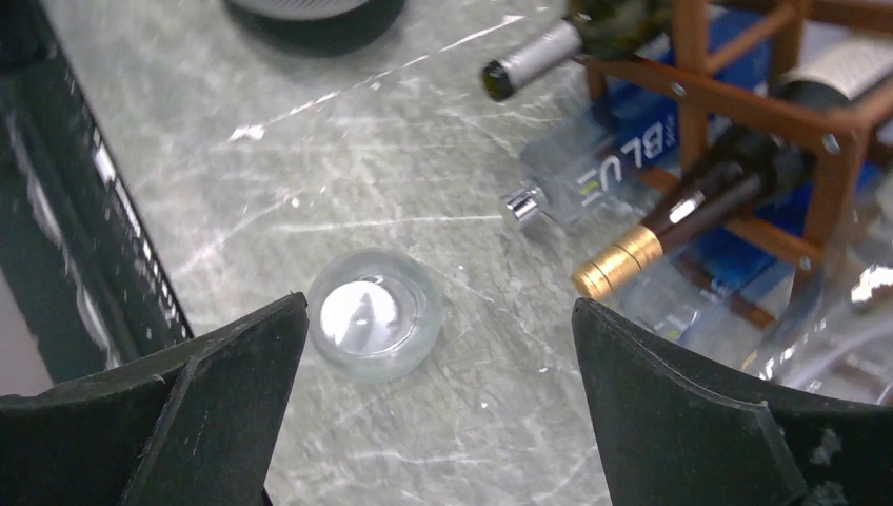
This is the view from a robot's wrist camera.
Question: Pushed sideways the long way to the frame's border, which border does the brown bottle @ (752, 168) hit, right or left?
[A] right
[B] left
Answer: [B]

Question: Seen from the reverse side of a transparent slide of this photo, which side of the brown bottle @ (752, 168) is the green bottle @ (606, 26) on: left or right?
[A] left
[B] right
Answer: [B]

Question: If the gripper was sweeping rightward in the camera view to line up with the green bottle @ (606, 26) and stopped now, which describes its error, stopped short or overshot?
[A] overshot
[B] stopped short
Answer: [B]

